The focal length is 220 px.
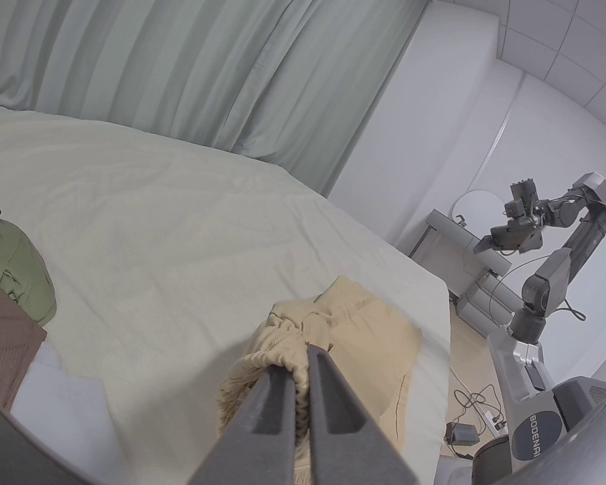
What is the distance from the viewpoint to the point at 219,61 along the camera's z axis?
0.91m

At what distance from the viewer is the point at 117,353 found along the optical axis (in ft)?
0.56

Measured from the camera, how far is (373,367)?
0.23 m

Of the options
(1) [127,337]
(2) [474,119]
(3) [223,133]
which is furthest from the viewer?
(2) [474,119]

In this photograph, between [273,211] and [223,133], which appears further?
[223,133]

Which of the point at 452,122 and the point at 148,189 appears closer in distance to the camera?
the point at 148,189

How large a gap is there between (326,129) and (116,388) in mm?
2004

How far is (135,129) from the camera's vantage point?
0.80m

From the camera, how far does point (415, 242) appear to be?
8.178ft

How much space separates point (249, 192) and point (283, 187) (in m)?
0.36

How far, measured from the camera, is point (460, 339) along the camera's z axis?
1.63 m

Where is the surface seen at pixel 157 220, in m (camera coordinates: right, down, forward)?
(-0.281, -0.042, 0.377)

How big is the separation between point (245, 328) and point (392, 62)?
2548mm

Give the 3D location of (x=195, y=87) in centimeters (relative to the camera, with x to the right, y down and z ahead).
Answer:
(-55.7, -80.3, 92.6)

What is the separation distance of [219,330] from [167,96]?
1.16 m

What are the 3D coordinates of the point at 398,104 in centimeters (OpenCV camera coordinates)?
(95.9, -136.2, 187.5)

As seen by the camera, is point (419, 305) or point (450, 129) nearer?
point (419, 305)

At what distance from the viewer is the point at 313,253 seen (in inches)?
23.39

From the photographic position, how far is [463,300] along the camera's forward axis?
213.4cm

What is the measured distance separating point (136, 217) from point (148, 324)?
23.2 cm

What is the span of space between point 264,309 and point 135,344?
0.630ft

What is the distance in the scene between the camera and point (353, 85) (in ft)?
5.31

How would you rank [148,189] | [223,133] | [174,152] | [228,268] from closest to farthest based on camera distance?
[228,268] < [148,189] < [174,152] < [223,133]
